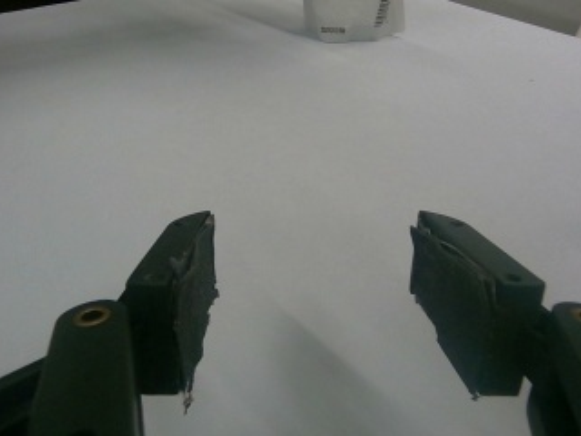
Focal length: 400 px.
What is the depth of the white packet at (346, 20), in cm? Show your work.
Real size ≈ 8.5 cm
Endpoints: (305, 20), (403, 20)
Apparent size = 403 − 305 = 98 px
Distance = focal length × real size ÷ apparent size = 400 × 8.5 ÷ 98 = 34.7 cm
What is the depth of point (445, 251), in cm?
8.4
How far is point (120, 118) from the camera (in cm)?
23.4
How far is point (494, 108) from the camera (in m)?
0.264
